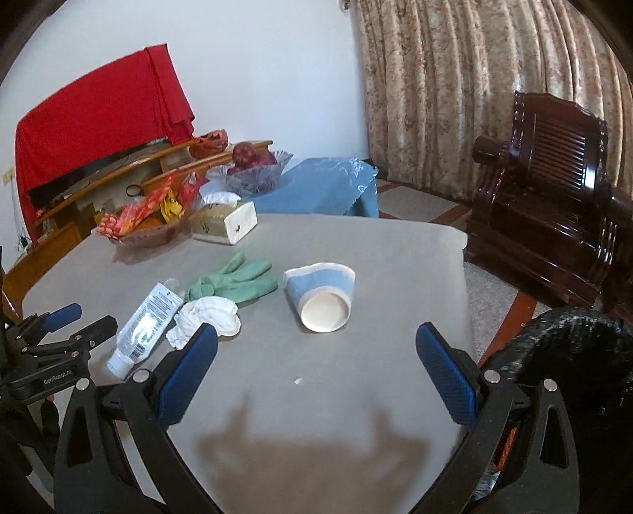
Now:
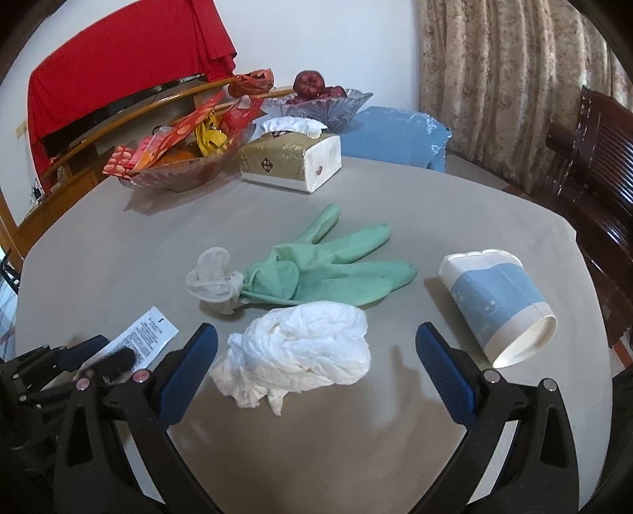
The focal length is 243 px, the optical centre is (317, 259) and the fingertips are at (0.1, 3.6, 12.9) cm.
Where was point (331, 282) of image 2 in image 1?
[228, 292]
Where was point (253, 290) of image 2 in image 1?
[189, 298]
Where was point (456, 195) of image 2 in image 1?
[333, 231]
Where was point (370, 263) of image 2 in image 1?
[250, 281]
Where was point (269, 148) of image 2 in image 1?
[206, 217]
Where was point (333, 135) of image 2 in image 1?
[247, 202]
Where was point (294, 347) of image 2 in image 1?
[198, 314]
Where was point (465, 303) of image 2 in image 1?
[290, 295]
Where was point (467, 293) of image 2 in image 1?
[289, 289]
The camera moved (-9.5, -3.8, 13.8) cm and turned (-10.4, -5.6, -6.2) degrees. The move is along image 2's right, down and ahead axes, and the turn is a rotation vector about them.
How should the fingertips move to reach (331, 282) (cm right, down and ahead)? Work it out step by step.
In image 1: (228, 292)
Lens distortion: too large to triangulate
Depth ≈ 16.2 cm
Right of the camera = (x - centre x) × depth / focal length = (331 - 317) × 16.2 / 243 = 0.9 cm
Down from the camera = (y - centre y) × depth / focal length = (282 - 259) × 16.2 / 243 = 1.5 cm
From the fingertips = (right, down, depth) - fingertips = (0.9, 1.5, 16.2) - (0.1, 3.6, 12.9) = (0.8, -2.1, 3.3) cm
Between the fingers? no
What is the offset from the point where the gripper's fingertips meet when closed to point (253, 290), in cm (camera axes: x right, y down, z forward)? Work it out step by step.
In image 1: (189, 298)
Lens distortion: too large to triangulate
Depth ≈ 15.6 cm
Right of the camera ≈ -4.3 cm
Down from the camera ≈ 2.1 cm
From the fingertips = (right, down, depth) - fingertips = (-4.3, 2.1, 15.6) - (0.1, 3.6, 12.9) = (-4.4, -1.5, 2.7) cm
Between the fingers? no
